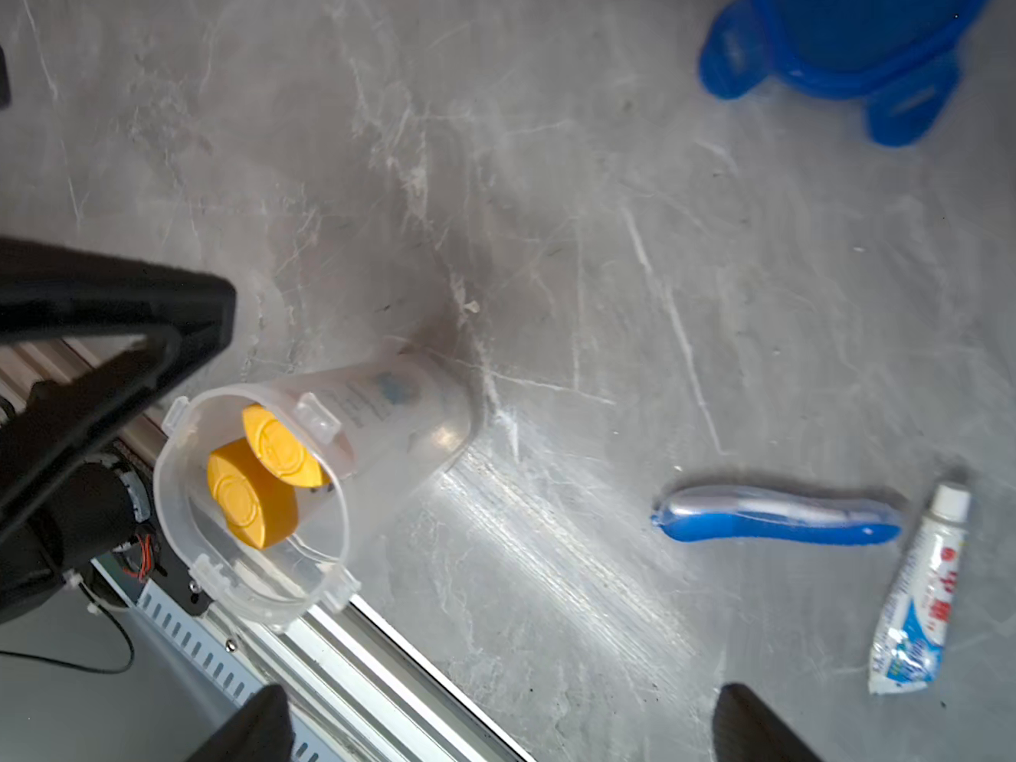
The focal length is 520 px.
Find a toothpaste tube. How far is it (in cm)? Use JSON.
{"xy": [918, 606], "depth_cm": 23.8}
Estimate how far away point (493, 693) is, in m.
0.33
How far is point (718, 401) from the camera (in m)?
0.26
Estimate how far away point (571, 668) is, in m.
0.31
